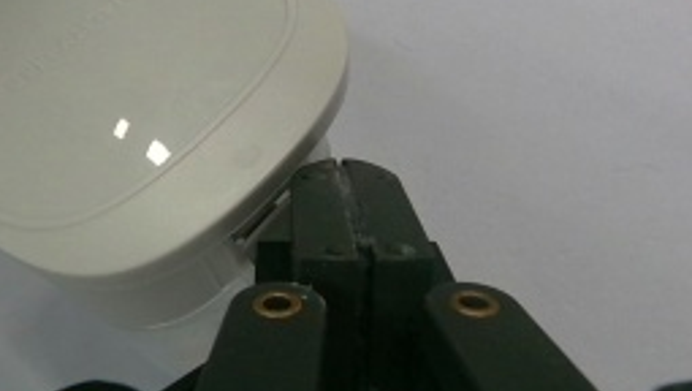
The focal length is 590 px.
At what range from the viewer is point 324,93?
0.106 metres

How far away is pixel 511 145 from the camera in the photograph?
0.221 m

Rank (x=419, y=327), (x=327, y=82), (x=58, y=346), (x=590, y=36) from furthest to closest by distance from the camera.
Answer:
1. (x=590, y=36)
2. (x=58, y=346)
3. (x=327, y=82)
4. (x=419, y=327)

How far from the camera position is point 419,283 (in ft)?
0.266

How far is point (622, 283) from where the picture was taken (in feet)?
0.631

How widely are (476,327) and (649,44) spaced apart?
8.24 inches

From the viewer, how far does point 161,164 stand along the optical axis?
102 mm

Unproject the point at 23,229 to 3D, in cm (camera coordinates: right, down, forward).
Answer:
(-5.5, 0.6, 9.6)

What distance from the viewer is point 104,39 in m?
0.111

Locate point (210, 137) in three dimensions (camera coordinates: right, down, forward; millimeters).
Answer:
(-25, -11, 105)

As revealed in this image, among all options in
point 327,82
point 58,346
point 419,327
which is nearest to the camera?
point 419,327

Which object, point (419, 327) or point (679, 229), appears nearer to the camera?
point (419, 327)

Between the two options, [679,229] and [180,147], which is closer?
[180,147]

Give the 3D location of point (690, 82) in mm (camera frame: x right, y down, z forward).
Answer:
(126, -42, 227)

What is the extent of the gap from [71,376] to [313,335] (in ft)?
0.520

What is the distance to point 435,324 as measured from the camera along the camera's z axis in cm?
7.1

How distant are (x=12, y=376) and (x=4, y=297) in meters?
0.031

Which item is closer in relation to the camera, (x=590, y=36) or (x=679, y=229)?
(x=679, y=229)

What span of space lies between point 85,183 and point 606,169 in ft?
0.578

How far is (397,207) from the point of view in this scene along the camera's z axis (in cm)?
9.5

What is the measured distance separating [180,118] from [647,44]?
0.664 ft

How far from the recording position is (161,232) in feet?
0.327
